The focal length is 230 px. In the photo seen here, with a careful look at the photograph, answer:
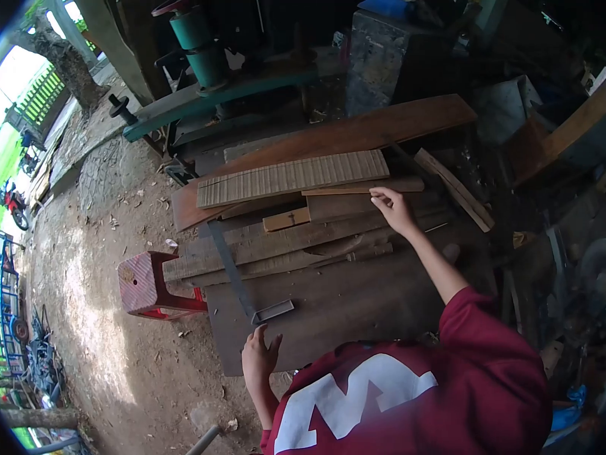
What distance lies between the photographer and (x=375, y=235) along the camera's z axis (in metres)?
0.575

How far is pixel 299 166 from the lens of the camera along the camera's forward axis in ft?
1.784

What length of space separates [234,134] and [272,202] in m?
0.284

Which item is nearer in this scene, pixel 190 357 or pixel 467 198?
pixel 467 198

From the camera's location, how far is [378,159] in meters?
0.532

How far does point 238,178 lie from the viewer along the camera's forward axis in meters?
0.553

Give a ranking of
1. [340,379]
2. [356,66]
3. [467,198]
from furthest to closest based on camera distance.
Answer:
[356,66], [467,198], [340,379]

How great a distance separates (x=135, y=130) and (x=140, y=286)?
72.1 cm

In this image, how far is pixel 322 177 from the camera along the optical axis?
0.530 metres

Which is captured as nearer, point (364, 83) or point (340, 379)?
point (340, 379)

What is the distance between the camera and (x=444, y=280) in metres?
0.353

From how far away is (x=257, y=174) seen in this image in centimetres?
55.1

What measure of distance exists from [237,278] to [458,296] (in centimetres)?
49.7

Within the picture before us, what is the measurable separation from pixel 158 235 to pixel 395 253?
1632 mm

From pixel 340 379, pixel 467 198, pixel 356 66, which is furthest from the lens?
pixel 356 66

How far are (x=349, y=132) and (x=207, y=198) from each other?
410 mm

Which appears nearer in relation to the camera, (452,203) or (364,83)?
(452,203)

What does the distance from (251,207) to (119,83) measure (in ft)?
10.557

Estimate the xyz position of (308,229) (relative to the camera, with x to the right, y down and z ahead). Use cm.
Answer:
(1.4, 0.5, 57.3)

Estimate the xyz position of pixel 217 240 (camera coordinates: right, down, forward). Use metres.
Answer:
(-0.216, 0.034, 0.563)

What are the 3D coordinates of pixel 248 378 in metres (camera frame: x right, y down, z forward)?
(-0.094, 0.259, 0.331)

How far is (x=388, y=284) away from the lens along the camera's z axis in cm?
56.5

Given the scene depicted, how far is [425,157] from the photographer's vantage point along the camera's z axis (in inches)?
22.47
